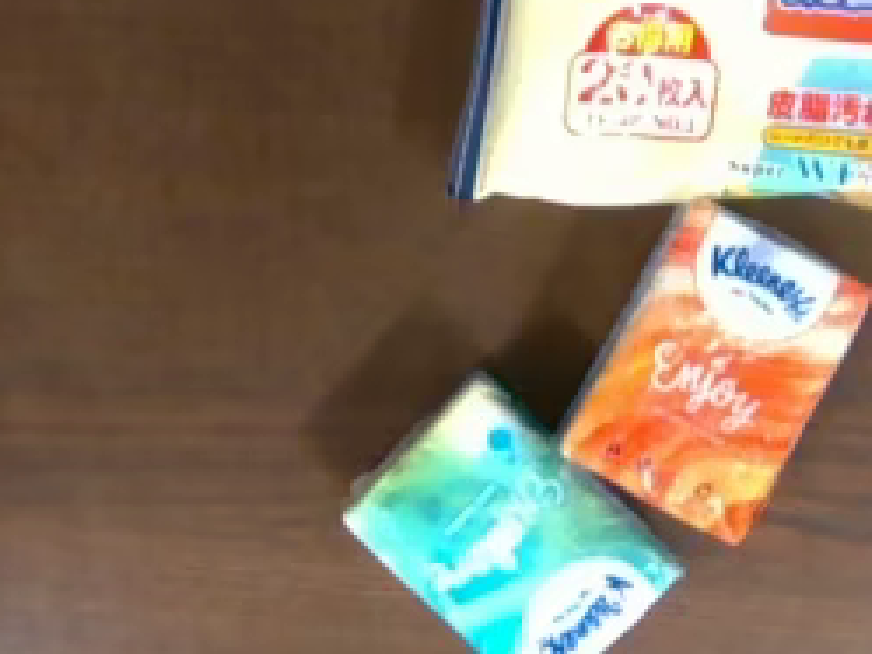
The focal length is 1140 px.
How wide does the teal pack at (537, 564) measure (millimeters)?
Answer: 52 mm
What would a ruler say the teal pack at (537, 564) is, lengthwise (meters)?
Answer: 0.075 m
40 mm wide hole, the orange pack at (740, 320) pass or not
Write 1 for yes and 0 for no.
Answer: 0
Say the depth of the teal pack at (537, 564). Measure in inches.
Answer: 11.5 in
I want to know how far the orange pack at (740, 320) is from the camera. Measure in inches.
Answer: 11.3 in
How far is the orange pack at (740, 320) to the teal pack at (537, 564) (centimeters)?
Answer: 8.1 cm
